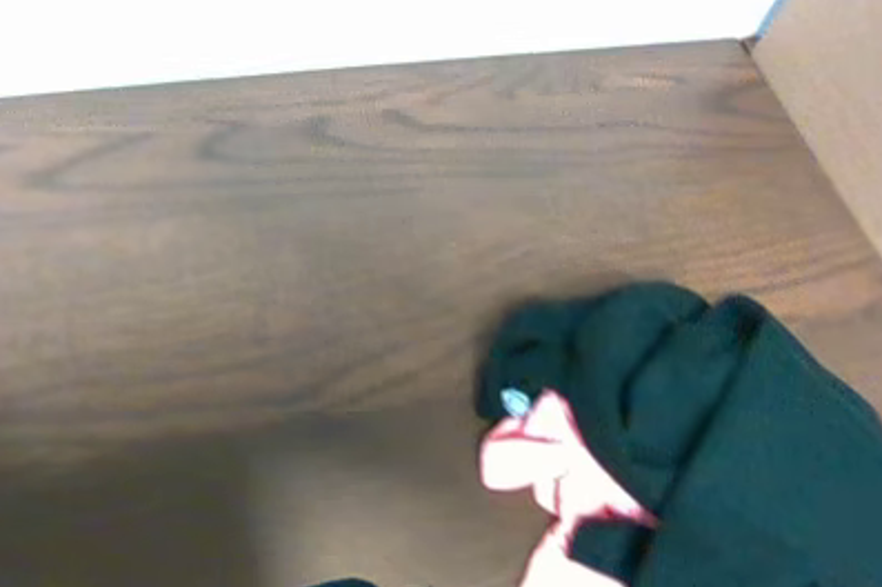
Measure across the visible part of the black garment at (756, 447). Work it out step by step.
Real span ≈ 16.2 cm
Edges: (629, 586), (826, 372)
Apparent span = √((826 - 629)² + (586 - 372)²) = 291 px
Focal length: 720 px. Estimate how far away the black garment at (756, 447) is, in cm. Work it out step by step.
Distance = focal length · real span / apparent span = 720 · 16.2 / 291 = 40.1 cm
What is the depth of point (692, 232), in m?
0.611
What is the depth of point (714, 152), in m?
0.658
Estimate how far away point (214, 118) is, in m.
0.621
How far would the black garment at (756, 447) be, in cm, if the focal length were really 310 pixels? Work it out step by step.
Distance = focal length · real span / apparent span = 310 · 16.2 / 291 = 17.3 cm
